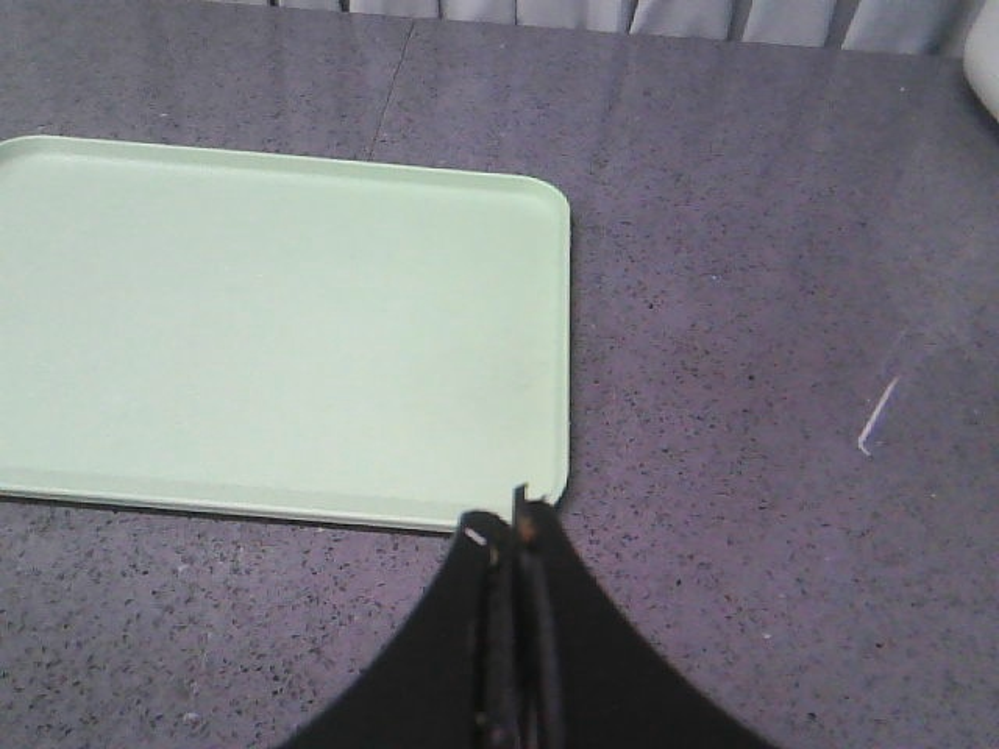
How far away from the fingertips is the light-green tray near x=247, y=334?
=> ~32.0 centimeters.
